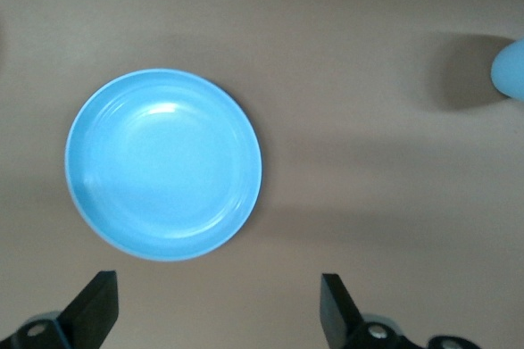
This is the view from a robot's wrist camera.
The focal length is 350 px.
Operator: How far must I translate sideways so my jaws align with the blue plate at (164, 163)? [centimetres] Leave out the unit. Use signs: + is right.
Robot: -7.2
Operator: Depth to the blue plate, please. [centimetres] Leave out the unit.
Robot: 36.6
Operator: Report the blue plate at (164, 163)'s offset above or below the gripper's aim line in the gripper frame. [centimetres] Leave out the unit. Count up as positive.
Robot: 2.8
